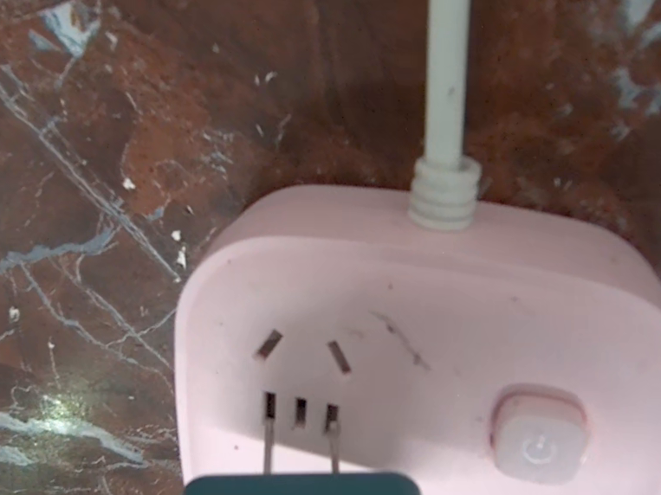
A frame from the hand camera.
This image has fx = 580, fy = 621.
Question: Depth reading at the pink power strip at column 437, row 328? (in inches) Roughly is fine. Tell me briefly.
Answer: Around 4 inches.

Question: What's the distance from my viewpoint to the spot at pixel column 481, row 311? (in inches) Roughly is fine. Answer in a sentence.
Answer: That's 4 inches.

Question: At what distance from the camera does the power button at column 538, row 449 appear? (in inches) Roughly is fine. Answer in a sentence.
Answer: I'd estimate 4 inches.

